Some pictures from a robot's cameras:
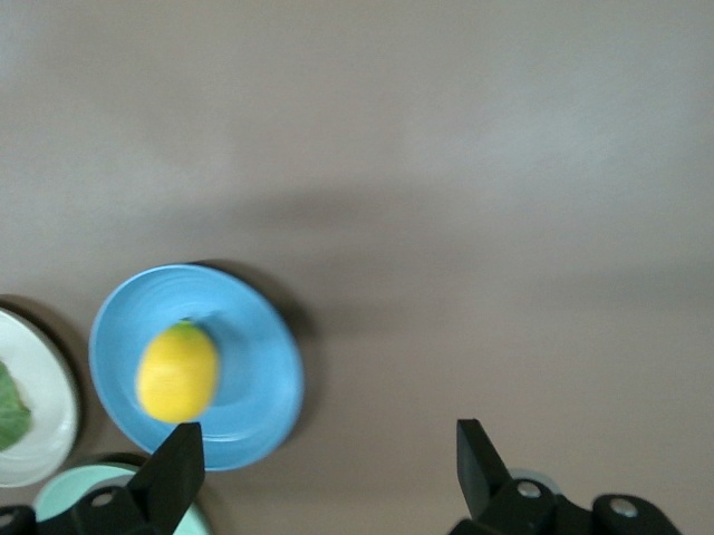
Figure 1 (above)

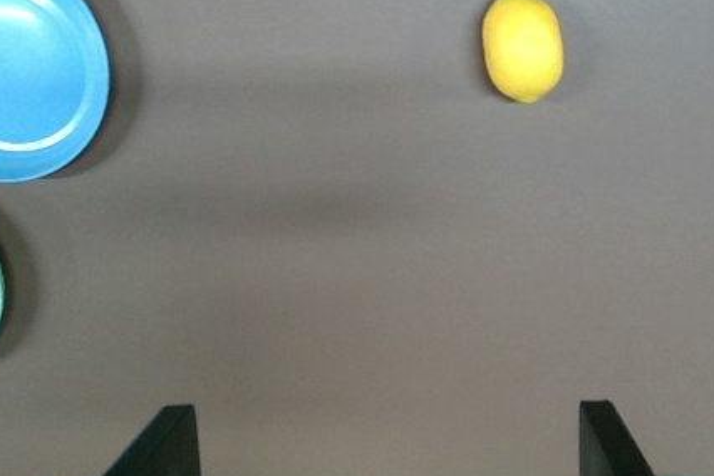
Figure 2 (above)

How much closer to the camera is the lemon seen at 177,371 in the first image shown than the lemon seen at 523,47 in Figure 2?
14.1 cm.
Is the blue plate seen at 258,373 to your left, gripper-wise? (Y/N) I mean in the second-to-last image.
Y.
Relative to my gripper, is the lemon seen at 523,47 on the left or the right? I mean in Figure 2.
Right.
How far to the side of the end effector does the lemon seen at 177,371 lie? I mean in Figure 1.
Left by 13.3 cm.
